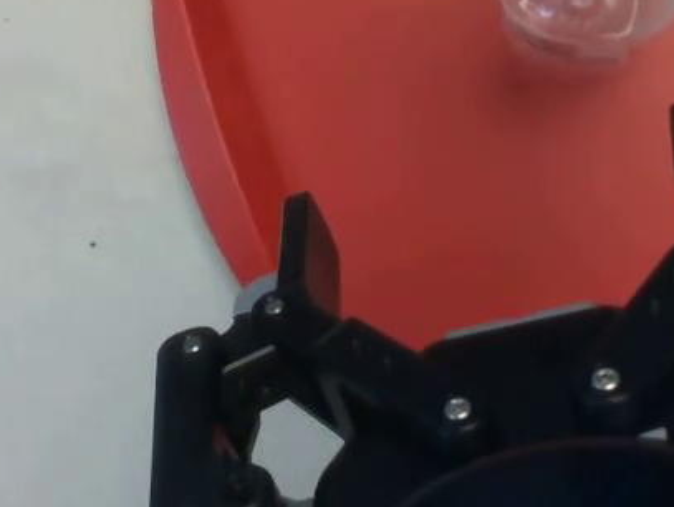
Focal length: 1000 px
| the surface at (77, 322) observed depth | 0.52 meters. |
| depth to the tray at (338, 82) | 0.48 meters. |
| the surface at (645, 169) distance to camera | 0.45 meters. |
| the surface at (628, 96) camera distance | 0.45 meters. |
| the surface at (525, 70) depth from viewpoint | 0.46 meters. |
